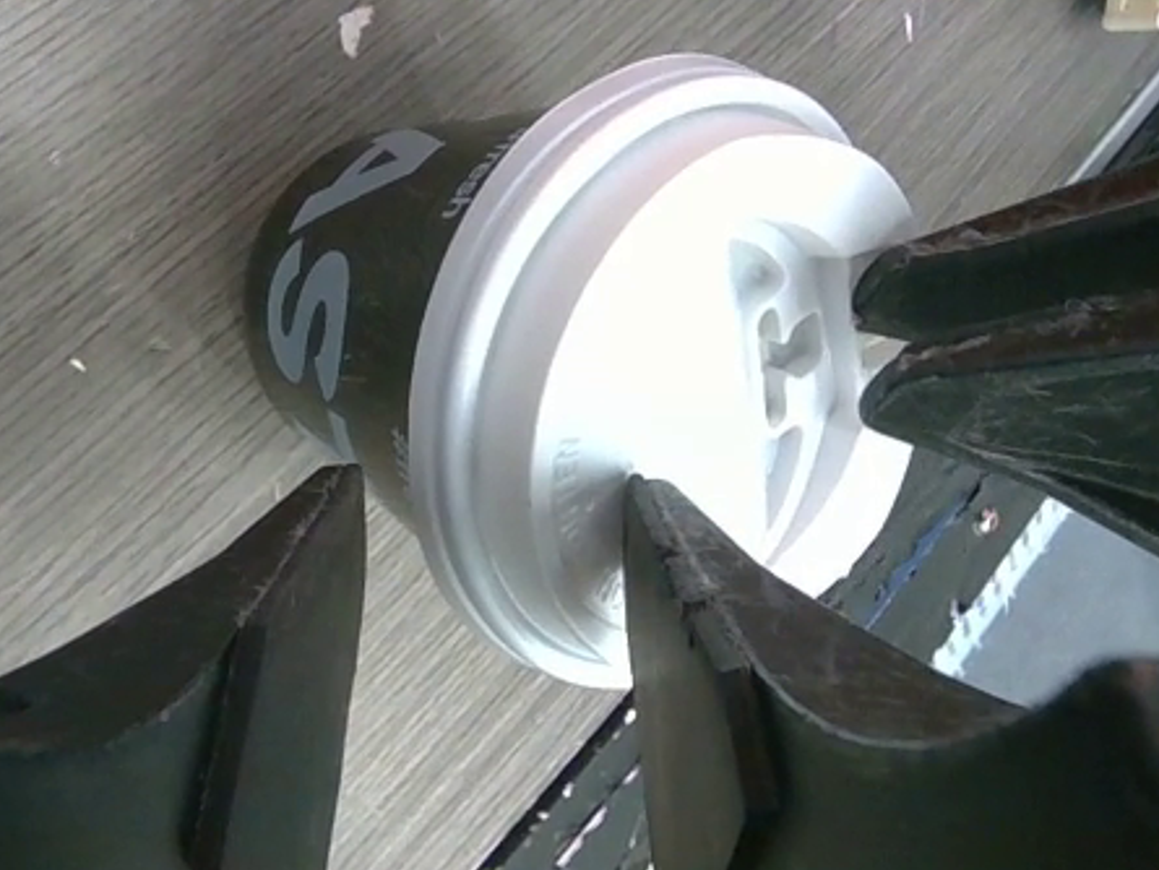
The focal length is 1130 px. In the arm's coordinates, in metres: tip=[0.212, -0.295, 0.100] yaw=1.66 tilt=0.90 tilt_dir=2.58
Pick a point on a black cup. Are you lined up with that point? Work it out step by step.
Black cup: pixel (363, 222)
Spot straight below the gripper: (486, 493)
Error right in the image: about 0.008 m, after correcting for the viewing angle (in raw pixels, the point is left of the landing spot)
Error up in the image: about 0.032 m
Image right, in the arm's axes = (cos(yaw), sin(yaw)) = (cos(1.66), sin(1.66)) = (-0.089, 0.996)
Image up, in the arm's axes = (-sin(yaw), cos(yaw)) = (-0.996, -0.089)
Move = error right * image right + error up * image up = 0.008 * (-0.089, 0.996) + 0.032 * (-0.996, -0.089) = (-0.033, 0.005) m
Goal = tip + move = (0.212, -0.295) + (-0.033, 0.005) = (0.179, -0.290) m
Length of the move = sqrt((-0.033)^2 + 0.005^2) = 0.033 m
Lined up (within 0.02 m)? 0.033 >= 0.02, so no
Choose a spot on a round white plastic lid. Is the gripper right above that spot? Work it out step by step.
Round white plastic lid: pixel (639, 339)
Spot straight below the gripper: (486, 493)
Error right in the image: about 0.014 m
Error up in the image: about 0.021 m
Image right, in the arm's axes = (cos(yaw), sin(yaw)) = (cos(1.66), sin(1.66)) = (-0.089, 0.996)
Image up, in the arm's axes = (-sin(yaw), cos(yaw)) = (-0.996, -0.089)
Move = error right * image right + error up * image up = 0.014 * (-0.089, 0.996) + 0.021 * (-0.996, -0.089) = (-0.022, 0.012) m
Goal = tip + move = (0.212, -0.295) + (-0.022, 0.012) = (0.190, -0.283) m
Length of the move = sqrt((-0.022)^2 + 0.012^2) = 0.025 m
Lined up (within 0.02 m)? 0.025 >= 0.02, so no
